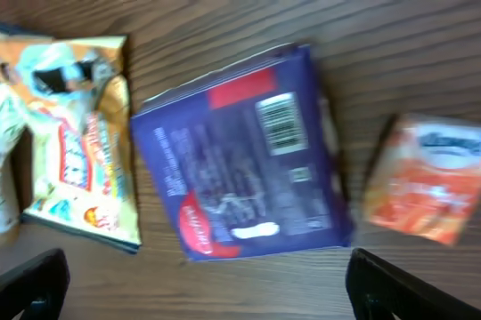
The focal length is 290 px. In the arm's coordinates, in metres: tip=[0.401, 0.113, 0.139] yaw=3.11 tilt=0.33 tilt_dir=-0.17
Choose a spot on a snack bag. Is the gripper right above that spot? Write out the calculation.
Snack bag: at (433, 170)
Where the gripper would land: (254, 166)
Offset right in the picture ≈ 0.099 m
Offset up in the picture ≈ 0.001 m
Picture right, in the arm's axes = (cos(yaw), sin(yaw)) = (cos(3.11), sin(3.11)) = (-1.000, 0.032)
Picture up, in the arm's axes = (-sin(yaw), cos(yaw)) = (-0.032, -1.000)
Move = offset right × picture right + offset up × picture up = 0.099 × (-1.000, 0.032) + 0.001 × (-0.032, -1.000) = (-0.099, 0.002) m
Target = tip + move = (0.401, 0.113) + (-0.099, 0.002) = (0.302, 0.115) m
Length of the move = √((-0.099)² + 0.002²) = 0.099 m
Lined up (within 0.02 m)? 0.099 ≥ 0.02, so no
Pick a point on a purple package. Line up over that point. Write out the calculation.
Purple package: at (235, 134)
Where the gripper would land: (254, 166)
Offset right in the picture ≈ -0.012 m
Offset up in the picture ≈ 0.019 m
Picture right, in the arm's axes = (cos(yaw), sin(yaw)) = (cos(3.11), sin(3.11)) = (-1.000, 0.032)
Picture up, in the arm's axes = (-sin(yaw), cos(yaw)) = (-0.032, -1.000)
Move = offset right × picture right + offset up × picture up = -0.012 × (-1.000, 0.032) + 0.019 × (-0.032, -1.000) = (0.011, -0.019) m
Target = tip + move = (0.401, 0.113) + (0.011, -0.019) = (0.412, 0.094) m
Length of the move = √(0.011² + (-0.019)²) = 0.022 m
Already lined up (within 0.02 m)? 0.022 ≥ 0.02, so no
